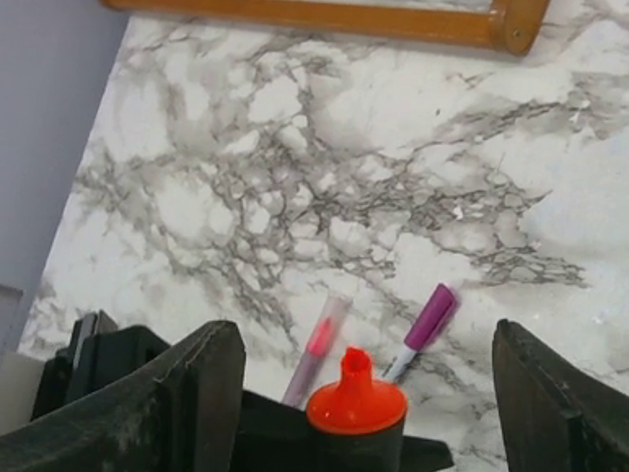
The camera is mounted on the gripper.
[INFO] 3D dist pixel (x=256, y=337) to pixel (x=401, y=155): 167 millimeters
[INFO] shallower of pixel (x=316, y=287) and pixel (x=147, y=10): pixel (x=316, y=287)
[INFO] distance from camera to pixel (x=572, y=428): 81 millimeters
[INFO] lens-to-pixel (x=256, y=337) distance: 466 millimeters
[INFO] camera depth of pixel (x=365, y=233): 423 millimeters
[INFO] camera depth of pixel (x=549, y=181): 345 millimeters
